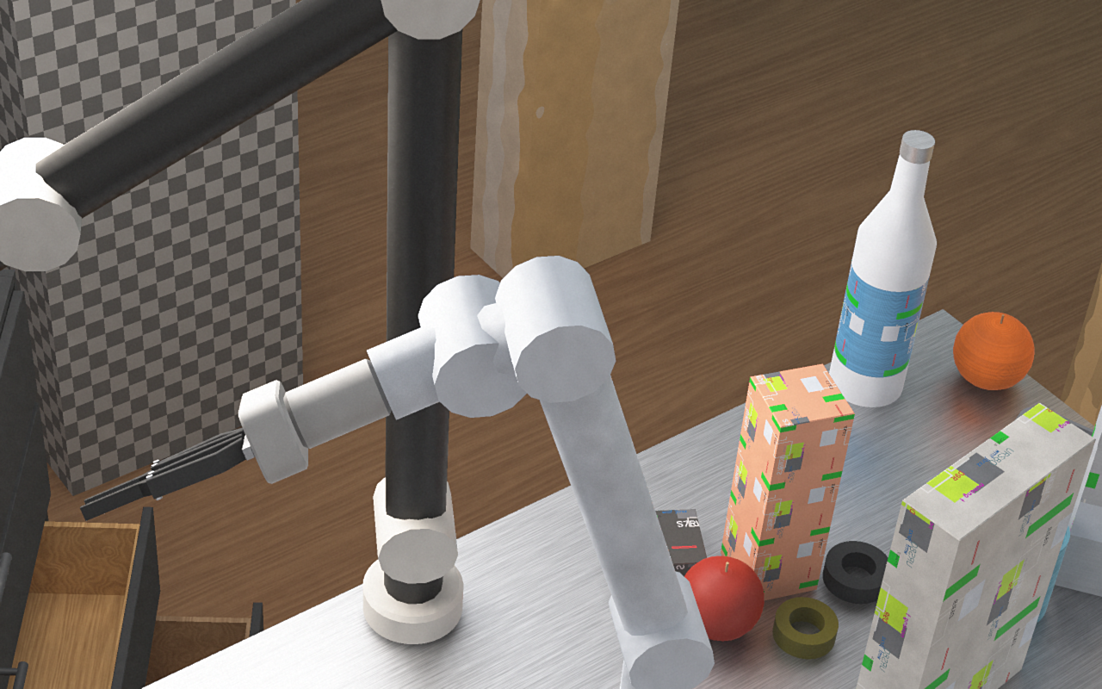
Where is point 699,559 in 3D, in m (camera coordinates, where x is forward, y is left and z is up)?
(1.857, -0.134, -0.194)

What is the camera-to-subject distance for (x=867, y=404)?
206.8cm

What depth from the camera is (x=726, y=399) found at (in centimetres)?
343.3

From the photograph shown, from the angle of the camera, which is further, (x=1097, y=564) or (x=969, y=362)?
(x=969, y=362)

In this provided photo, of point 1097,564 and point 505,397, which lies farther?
point 1097,564

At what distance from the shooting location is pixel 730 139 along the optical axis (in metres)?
4.011

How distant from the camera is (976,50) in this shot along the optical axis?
4.321 metres

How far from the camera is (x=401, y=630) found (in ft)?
5.835

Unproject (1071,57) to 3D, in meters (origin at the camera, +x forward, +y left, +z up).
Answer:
(4.324, -1.095, 0.604)

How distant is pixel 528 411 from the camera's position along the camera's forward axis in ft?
11.084

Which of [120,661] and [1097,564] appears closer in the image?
[1097,564]

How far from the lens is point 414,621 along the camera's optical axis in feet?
5.814

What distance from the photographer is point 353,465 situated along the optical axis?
3256 mm

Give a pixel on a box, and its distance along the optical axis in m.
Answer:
[787, 477], 1.758 m

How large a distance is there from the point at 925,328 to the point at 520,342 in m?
0.923

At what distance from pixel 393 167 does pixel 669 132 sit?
100.93 inches

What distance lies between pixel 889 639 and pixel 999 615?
10.8 centimetres

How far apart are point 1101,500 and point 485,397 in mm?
679
